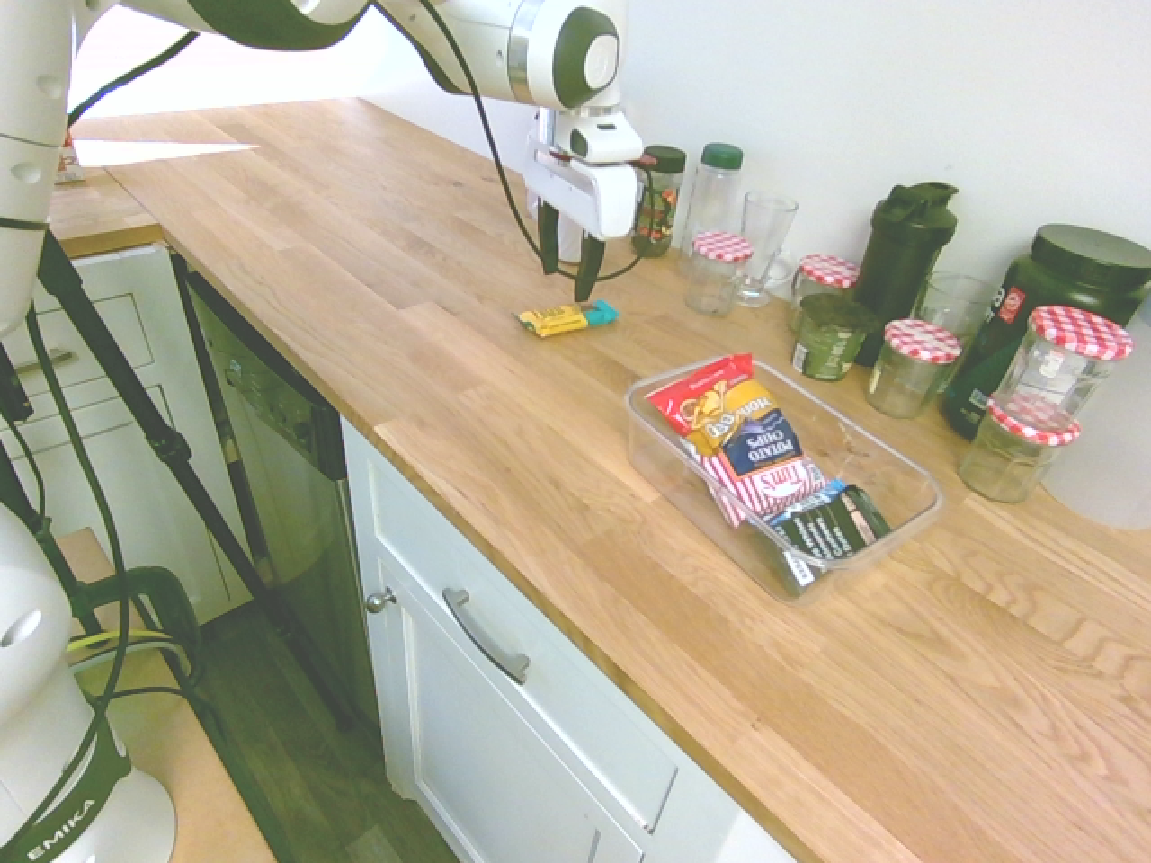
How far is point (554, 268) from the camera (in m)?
0.909
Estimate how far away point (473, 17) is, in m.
0.627
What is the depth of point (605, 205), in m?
0.728
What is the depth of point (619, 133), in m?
0.721
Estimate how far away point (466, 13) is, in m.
0.628
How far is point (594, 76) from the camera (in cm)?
64.1
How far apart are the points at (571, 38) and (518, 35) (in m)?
0.047
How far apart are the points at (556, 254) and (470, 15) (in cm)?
31.5
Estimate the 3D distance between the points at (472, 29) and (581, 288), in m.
0.297
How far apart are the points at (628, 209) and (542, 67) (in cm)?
17.4
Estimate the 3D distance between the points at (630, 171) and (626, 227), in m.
0.056
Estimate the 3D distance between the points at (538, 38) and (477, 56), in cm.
6.4
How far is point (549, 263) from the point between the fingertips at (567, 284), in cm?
4.3
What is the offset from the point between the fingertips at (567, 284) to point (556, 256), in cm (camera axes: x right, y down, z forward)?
-1.4, -4.1, 1.7
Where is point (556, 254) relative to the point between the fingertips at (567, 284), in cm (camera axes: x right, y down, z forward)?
-1.4, -4.3, 1.6
